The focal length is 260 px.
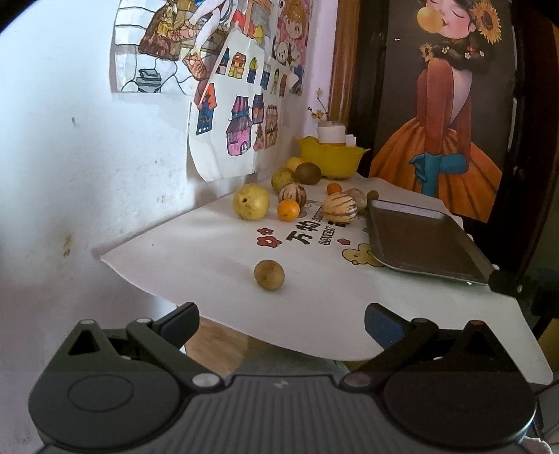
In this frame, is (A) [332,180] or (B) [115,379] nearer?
(B) [115,379]

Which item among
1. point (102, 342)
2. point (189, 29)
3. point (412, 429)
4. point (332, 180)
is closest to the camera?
point (412, 429)

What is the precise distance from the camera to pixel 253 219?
0.364m

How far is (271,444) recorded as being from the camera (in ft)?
0.125

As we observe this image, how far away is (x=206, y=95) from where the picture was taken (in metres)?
0.320

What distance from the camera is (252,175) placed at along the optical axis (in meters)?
0.528

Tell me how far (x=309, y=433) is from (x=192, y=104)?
1.218ft

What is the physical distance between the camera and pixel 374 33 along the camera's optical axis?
739 mm

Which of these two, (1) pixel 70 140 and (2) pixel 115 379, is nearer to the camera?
(2) pixel 115 379

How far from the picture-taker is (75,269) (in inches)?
8.00

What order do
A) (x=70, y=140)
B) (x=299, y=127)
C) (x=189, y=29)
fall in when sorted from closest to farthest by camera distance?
(x=70, y=140)
(x=189, y=29)
(x=299, y=127)

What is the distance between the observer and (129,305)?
28.9 centimetres

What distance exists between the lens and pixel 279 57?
1.611 feet

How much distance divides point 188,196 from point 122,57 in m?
0.227

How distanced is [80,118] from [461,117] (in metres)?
1.146

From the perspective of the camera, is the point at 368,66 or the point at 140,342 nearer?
the point at 140,342

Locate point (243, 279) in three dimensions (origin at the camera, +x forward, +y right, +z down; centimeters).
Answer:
(24.3, -3.6, 3.6)

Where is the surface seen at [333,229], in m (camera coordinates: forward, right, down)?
(0.383, 0.079, -0.019)

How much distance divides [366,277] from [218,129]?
311 mm

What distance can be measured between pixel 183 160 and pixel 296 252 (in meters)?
0.201

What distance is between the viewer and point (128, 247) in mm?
249

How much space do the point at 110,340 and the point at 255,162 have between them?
0.482 m

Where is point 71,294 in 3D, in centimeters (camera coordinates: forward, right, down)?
(20.0, -21.8, 5.4)
